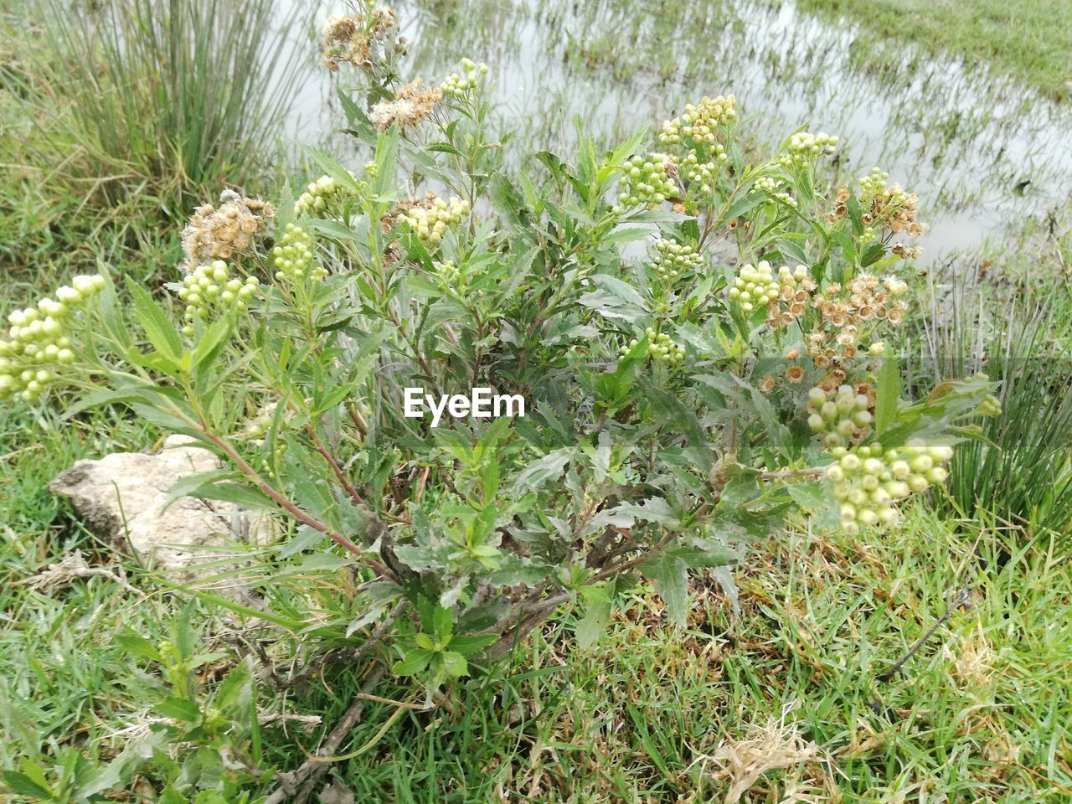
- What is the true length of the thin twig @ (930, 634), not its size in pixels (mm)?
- 127mm
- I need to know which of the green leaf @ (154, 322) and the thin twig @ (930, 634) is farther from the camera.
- the thin twig
